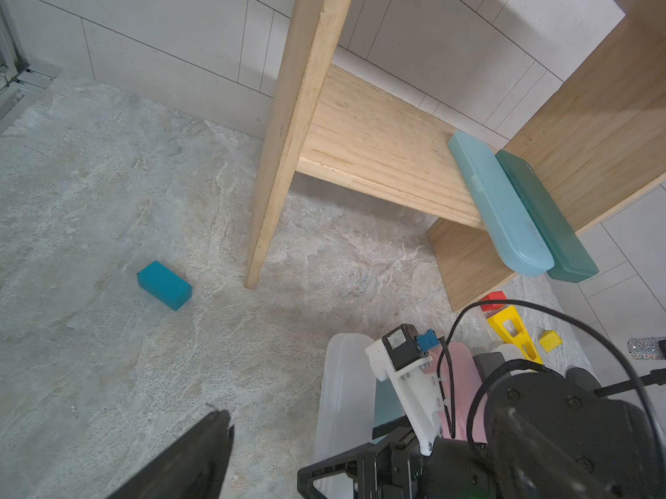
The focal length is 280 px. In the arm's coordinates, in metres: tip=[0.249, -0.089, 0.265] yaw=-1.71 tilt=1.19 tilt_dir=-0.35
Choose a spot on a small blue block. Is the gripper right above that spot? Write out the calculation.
Small blue block: at (162, 283)
Spot straight below the gripper: (244, 472)
Error right in the picture ≈ -0.131 m
Error up in the picture ≈ 0.157 m
Picture right, in the arm's axes = (cos(yaw), sin(yaw)) = (cos(-1.71), sin(-1.71)) = (-0.139, -0.990)
Picture up, in the arm's axes = (-sin(yaw), cos(yaw)) = (0.990, -0.139)
Move = error right * picture right + error up * picture up = -0.131 * (-0.139, -0.990) + 0.157 * (0.990, -0.139) = (0.174, 0.108) m
New position = tip + move = (0.249, -0.089) + (0.174, 0.108) = (0.423, 0.019) m
Distance to move = sqrt(0.174^2 + 0.108^2) = 0.205 m
Lined up (within 0.02 m)? 0.205 >= 0.02, so no
